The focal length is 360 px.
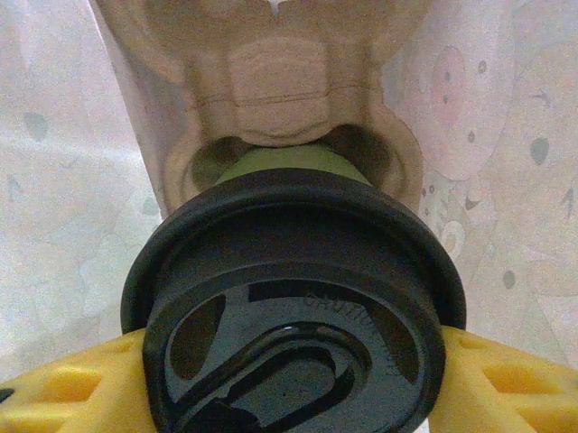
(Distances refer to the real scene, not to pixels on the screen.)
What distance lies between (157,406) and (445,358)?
6.7 centimetres

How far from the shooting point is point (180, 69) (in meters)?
0.12

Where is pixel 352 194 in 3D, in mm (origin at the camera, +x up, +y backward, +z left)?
(5, -75, -13)

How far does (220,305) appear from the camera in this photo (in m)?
0.07

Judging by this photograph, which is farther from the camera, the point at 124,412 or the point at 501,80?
the point at 501,80

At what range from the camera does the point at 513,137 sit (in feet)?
0.32

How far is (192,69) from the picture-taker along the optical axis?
12.2 cm

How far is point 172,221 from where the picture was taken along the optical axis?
78mm

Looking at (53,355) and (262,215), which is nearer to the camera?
(262,215)

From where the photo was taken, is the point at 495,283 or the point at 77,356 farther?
the point at 495,283

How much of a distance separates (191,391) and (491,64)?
4.74 inches

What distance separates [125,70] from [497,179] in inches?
4.89

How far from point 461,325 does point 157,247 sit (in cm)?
7.8

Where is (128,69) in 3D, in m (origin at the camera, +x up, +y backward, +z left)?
(0.049, -0.118, 0.054)

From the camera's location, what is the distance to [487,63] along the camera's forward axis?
0.11 metres

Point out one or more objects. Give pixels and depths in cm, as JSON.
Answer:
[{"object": "takeout coffee", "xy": [293, 298], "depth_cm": 7.0}, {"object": "brown pulp carrier", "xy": [289, 81], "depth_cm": 12.4}]

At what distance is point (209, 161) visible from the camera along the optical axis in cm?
14.2

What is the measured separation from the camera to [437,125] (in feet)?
0.46
